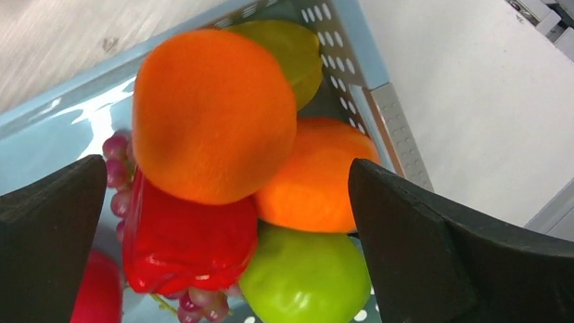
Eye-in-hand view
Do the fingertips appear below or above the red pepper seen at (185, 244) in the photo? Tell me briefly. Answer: In the photo, the fingertips are above the red pepper seen at (185, 244).
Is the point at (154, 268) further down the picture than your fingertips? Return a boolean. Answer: True.
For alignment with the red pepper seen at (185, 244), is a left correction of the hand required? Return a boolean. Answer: true
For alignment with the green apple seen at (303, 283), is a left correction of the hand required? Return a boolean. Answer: false
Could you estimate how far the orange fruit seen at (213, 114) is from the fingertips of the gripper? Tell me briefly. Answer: I'd put it at 0.019 metres.
